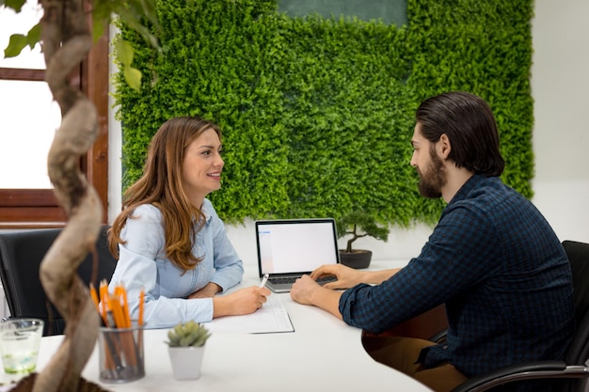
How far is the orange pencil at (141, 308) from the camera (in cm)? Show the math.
Opposite edges: (141, 289), (140, 326)
True span parallel to the image plane ≈ 6.2 cm
Span in pixels = √((141 − 140)² + (326 − 289)²) = 37 px
Focal length ≈ 540 px
Depth = focal length × true span ÷ span in pixels = 540 × 6.2 ÷ 37 = 90.5 cm
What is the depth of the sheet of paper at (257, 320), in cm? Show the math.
Opposite edges: (204, 324), (291, 320)
True span parallel to the image plane ≈ 24.0 cm
Span in pixels = √((291 − 204)² + (324 − 320)²) = 87 px
Depth = focal length × true span ÷ span in pixels = 540 × 24.0 ÷ 87 = 149.0 cm
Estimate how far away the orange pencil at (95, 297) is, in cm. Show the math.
Opposite edges: (91, 283), (97, 312)
True span parallel to the image plane ≈ 4.6 cm
Span in pixels = √((97 − 91)² + (312 − 283)²) = 30 px
Depth = focal length × true span ÷ span in pixels = 540 × 4.6 ÷ 30 = 82.8 cm
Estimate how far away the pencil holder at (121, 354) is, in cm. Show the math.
Opposite edges: (121, 328), (121, 383)
True span parallel to the image plane ≈ 9.1 cm
Span in pixels = 383 − 328 = 55 px
Depth = focal length × true span ÷ span in pixels = 540 × 9.1 ÷ 55 = 89.3 cm
